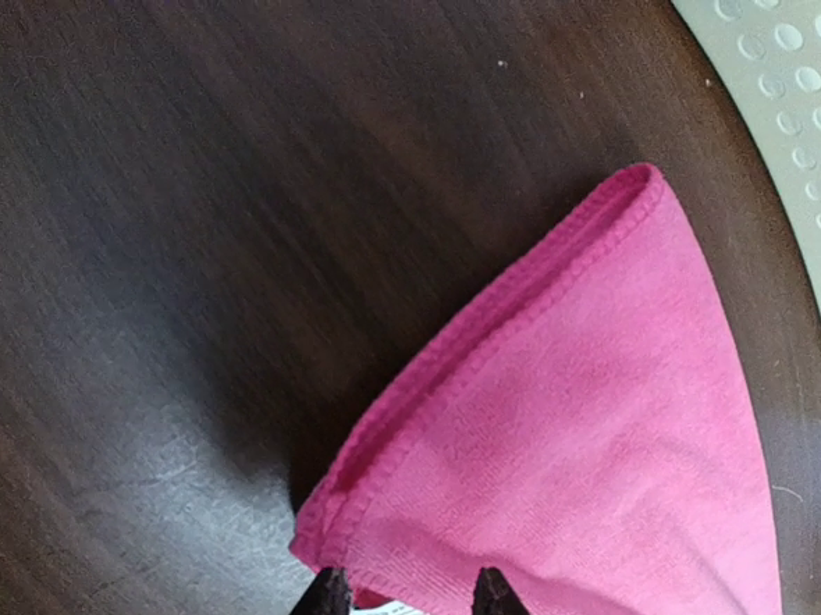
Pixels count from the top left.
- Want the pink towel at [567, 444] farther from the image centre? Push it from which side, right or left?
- Left
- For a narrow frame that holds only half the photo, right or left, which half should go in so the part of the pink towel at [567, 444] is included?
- Right
